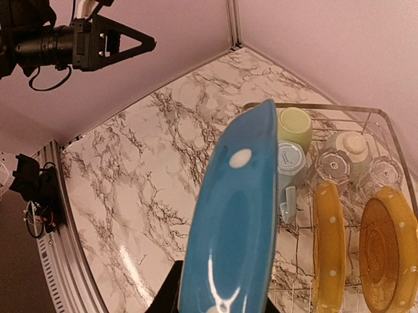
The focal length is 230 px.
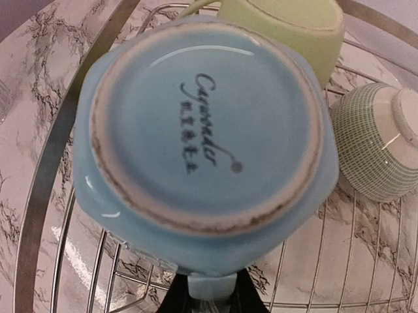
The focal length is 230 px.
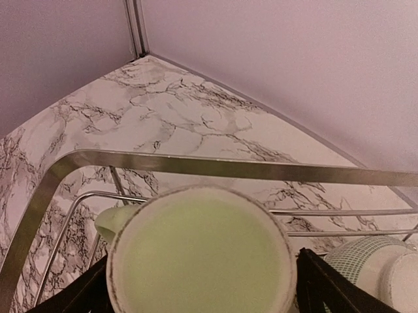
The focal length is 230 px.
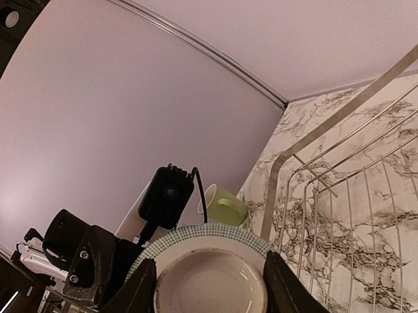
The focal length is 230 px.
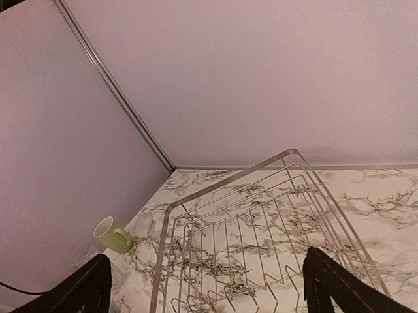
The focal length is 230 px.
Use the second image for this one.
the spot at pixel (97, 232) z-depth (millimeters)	174
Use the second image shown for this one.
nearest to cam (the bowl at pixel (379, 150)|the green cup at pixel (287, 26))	green cup
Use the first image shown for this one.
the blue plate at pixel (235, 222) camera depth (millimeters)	58
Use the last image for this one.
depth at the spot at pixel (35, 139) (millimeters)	598
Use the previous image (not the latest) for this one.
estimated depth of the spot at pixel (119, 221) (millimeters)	665
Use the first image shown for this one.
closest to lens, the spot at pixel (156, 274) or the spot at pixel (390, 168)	spot at pixel (390, 168)
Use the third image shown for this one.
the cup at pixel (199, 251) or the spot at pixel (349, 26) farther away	spot at pixel (349, 26)
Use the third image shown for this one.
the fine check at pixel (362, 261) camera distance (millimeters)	107
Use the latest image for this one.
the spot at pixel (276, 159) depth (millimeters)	440
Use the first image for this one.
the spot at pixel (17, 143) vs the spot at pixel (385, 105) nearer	spot at pixel (385, 105)
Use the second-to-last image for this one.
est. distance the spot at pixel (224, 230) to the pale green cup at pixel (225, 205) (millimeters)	394
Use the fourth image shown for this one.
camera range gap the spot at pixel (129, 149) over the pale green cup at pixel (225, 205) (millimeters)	168
